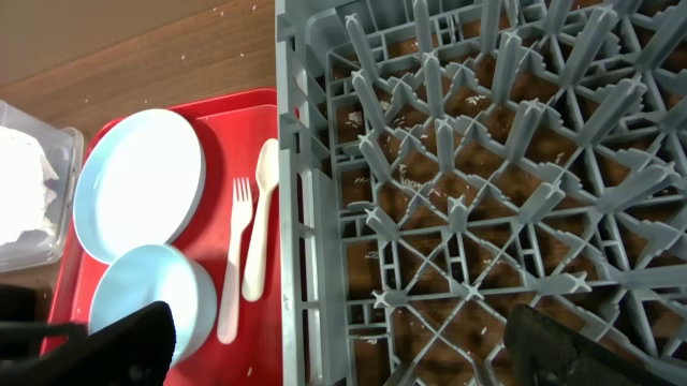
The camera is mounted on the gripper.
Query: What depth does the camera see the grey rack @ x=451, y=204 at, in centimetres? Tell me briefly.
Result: Roughly 23.9 centimeters.
